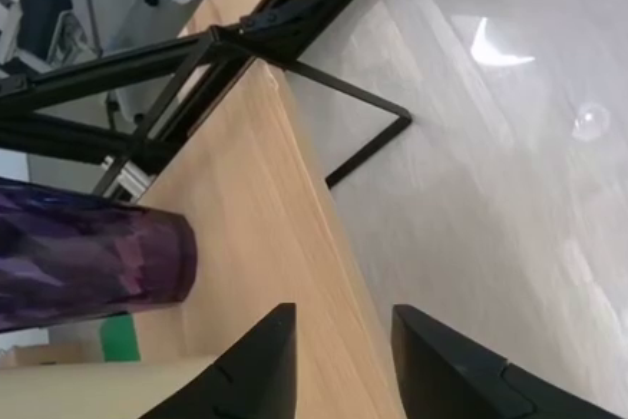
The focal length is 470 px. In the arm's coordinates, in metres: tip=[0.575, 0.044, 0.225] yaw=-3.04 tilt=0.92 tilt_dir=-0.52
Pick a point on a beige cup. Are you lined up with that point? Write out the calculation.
Beige cup: pixel (76, 393)
Going straight down, the gripper lands at: (619, 312)
Gap right in the image: about -0.137 m
Gap up in the image: about -0.033 m
Image right, in the arm's axes = (cos(yaw), sin(yaw)) = (cos(-3.04), sin(-3.04)) = (-0.995, -0.101)
Image up, in the arm's axes = (-sin(yaw), cos(yaw)) = (0.101, -0.995)
Move = gap right * image right + gap up * image up = -0.137 * (-0.995, -0.101) + (-0.033) * (0.101, -0.995) = (0.133, 0.047) m
Goal = tip + move = (0.575, 0.044) + (0.133, 0.047) = (0.708, 0.091) m
Distance to move = sqrt(0.133^2 + 0.047^2) = 0.141 m
Lined up (within 0.02 m)? 0.141 >= 0.02, so no
